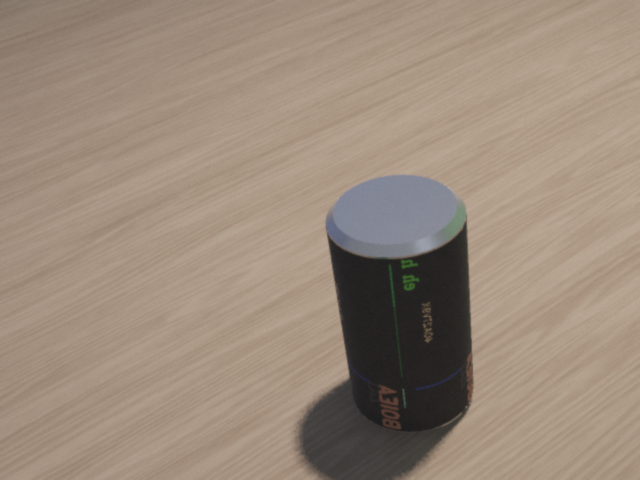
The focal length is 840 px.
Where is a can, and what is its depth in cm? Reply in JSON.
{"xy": [404, 300], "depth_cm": 38.2}
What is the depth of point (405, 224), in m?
0.380
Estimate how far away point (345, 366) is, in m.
0.485
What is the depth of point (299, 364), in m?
0.492
